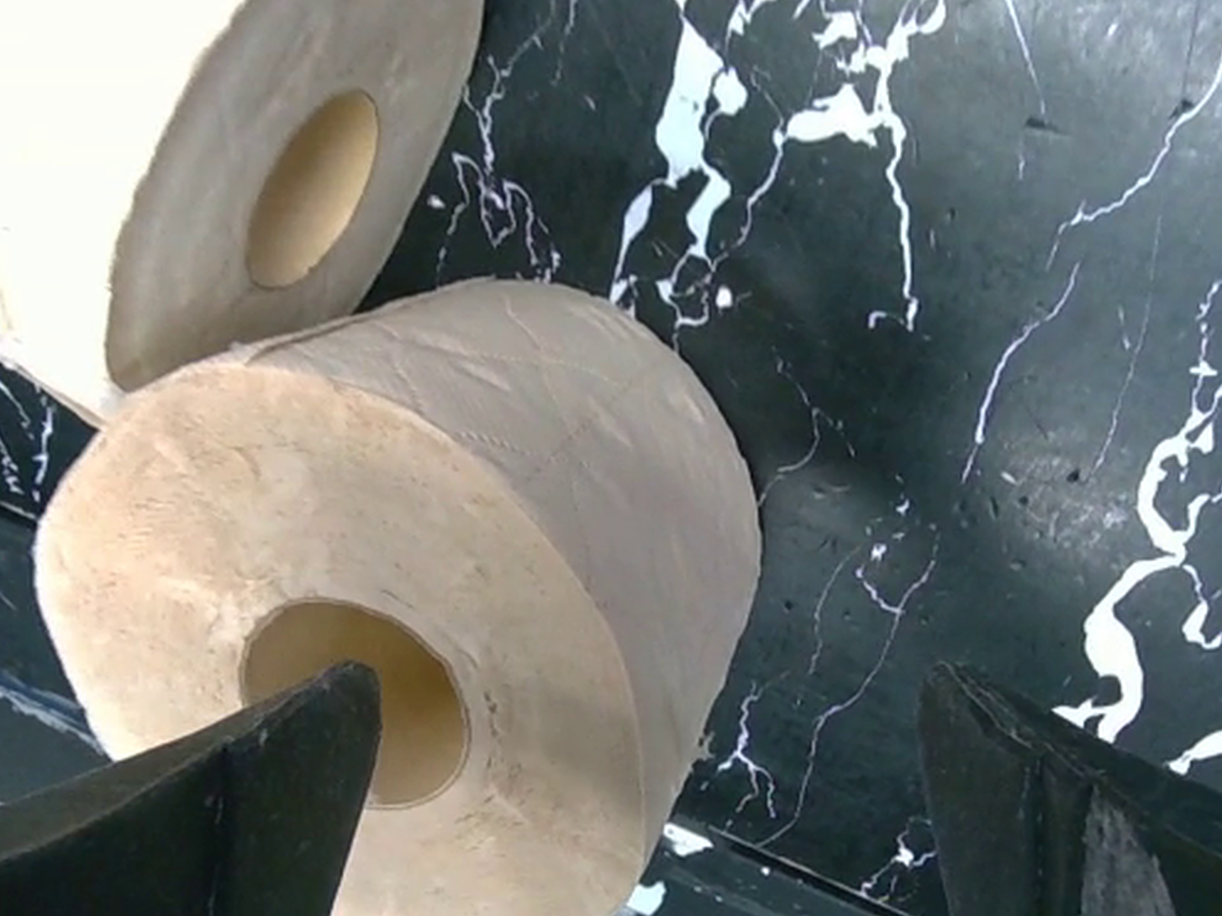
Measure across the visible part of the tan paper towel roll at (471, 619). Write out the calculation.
True size ≈ 10.0 cm
Opposite edges: (178, 374), (678, 792)
Size in pixels = √((678 − 178)² + (792 − 374)²) = 652 px
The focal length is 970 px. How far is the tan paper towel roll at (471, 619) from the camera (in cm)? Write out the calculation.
Distance = focal length × true size / size in pixels = 970 × 10.0 / 652 = 14.9 cm
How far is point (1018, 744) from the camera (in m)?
0.107
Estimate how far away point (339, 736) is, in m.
0.130
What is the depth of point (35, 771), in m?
0.337
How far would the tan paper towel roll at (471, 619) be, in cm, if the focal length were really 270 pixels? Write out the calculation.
Distance = focal length × true size / size in pixels = 270 × 10.0 / 652 = 4.1 cm
